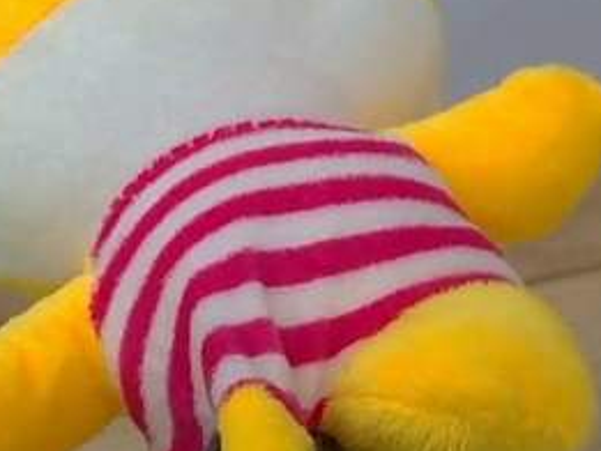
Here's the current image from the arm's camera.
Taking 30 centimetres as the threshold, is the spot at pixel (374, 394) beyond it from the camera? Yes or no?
no
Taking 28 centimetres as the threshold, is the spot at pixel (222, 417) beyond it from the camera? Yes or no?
no
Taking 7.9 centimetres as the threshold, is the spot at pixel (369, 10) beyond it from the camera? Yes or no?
yes
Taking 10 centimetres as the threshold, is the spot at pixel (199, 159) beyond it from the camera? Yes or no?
yes
